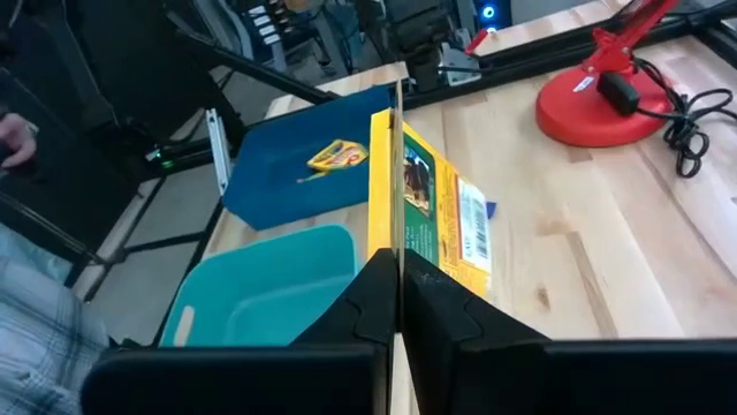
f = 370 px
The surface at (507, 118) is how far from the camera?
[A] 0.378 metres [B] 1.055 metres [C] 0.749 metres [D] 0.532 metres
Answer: [D] 0.532 metres
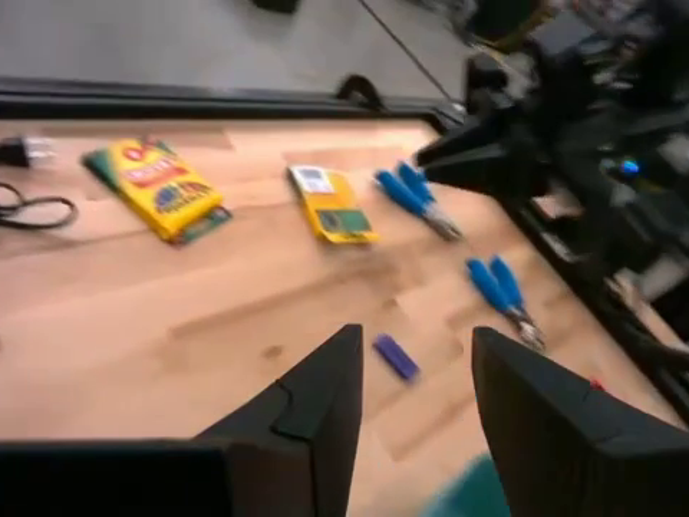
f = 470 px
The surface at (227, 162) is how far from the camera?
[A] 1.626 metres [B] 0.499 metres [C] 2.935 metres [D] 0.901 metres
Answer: [B] 0.499 metres
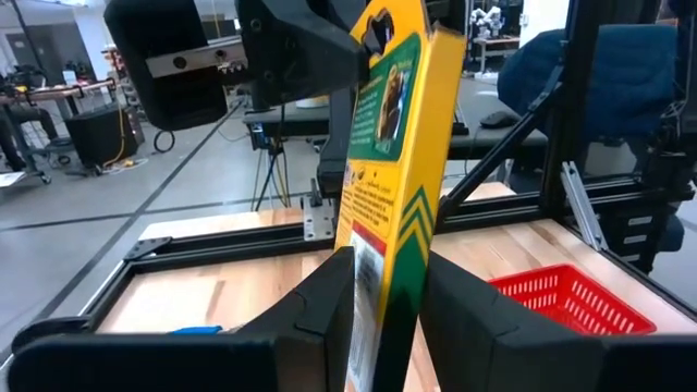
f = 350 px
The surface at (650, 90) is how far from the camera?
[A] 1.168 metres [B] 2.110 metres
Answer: [A] 1.168 metres
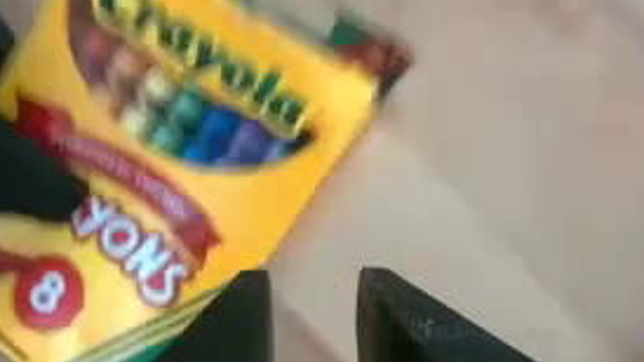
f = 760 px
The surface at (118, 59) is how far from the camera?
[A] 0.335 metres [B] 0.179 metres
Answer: [B] 0.179 metres
